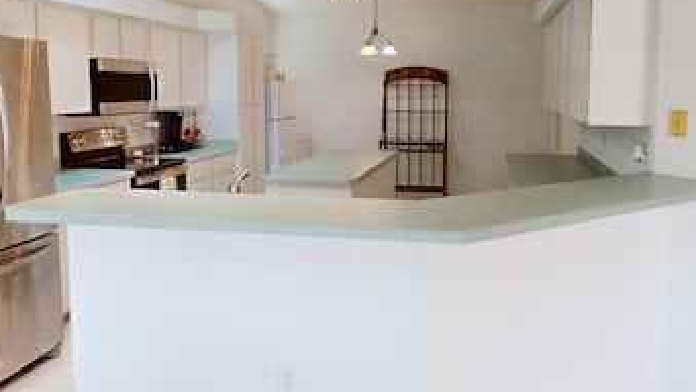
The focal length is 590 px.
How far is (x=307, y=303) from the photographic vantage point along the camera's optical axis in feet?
6.85

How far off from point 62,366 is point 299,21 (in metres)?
5.63

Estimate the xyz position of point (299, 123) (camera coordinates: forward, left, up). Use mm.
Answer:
(7892, 656, 995)

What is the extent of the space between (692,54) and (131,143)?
4367 mm

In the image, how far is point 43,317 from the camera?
311 centimetres

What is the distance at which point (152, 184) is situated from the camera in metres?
4.51

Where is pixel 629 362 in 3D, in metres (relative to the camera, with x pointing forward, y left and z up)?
(2.65, -1.24, -0.72)

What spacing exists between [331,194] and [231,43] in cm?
275

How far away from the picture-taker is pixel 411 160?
7.55 metres

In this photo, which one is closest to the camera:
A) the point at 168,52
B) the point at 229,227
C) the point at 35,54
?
the point at 229,227

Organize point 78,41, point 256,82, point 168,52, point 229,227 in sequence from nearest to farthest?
point 229,227 < point 78,41 < point 168,52 < point 256,82

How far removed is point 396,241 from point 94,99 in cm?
322

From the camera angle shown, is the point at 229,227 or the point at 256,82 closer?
the point at 229,227

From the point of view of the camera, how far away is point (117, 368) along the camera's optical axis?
7.56 feet

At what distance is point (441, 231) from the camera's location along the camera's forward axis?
1757 mm

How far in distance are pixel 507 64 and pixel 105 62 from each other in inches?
186

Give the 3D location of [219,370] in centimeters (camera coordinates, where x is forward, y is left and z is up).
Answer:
(220, 46, -62)

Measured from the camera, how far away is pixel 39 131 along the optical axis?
3.03 metres

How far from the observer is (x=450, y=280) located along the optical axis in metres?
2.02

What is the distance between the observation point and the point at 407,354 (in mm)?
2025

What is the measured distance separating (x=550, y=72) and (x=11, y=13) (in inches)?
150

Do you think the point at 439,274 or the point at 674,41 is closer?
the point at 439,274

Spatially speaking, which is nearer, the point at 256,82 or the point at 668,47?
the point at 668,47
